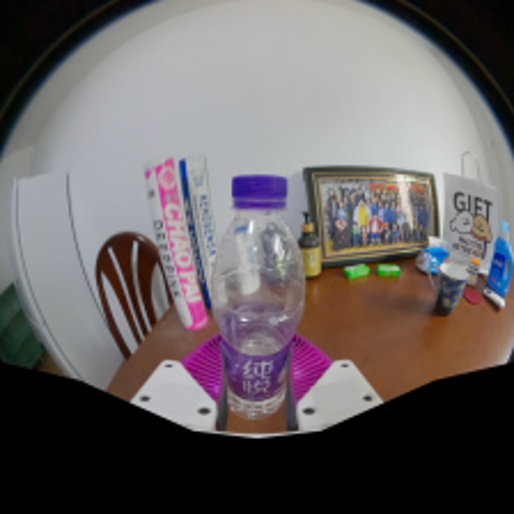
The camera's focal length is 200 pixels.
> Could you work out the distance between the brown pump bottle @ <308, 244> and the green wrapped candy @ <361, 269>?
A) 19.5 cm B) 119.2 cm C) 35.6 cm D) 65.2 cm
A)
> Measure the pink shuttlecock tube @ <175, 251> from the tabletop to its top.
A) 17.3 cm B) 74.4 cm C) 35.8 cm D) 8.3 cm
C)
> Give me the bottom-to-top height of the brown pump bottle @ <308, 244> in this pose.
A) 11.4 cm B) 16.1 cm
B)
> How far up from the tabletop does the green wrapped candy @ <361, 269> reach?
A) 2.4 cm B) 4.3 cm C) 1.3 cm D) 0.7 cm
A)
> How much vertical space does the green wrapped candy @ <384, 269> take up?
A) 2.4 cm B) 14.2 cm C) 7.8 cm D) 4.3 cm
A)
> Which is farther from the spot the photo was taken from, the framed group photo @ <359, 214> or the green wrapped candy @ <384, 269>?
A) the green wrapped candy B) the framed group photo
B)
